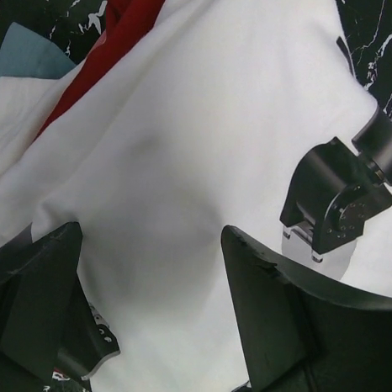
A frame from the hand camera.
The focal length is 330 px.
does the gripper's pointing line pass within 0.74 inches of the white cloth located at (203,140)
no
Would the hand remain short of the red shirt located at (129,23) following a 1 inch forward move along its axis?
yes
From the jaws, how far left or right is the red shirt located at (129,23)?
0.4 inches to the left
